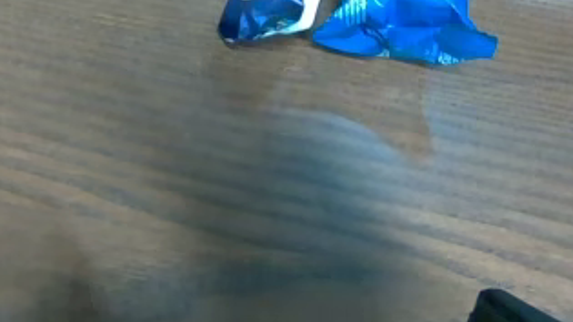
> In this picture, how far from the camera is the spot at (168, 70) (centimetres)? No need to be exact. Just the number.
21
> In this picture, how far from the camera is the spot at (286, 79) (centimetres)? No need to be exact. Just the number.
22
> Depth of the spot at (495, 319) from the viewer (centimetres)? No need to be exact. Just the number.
9
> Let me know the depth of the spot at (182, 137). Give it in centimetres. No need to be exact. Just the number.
20
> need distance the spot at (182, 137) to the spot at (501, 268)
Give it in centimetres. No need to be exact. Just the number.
11
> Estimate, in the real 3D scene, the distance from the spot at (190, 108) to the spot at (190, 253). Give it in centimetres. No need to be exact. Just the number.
5
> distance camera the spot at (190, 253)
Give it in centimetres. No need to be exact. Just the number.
19
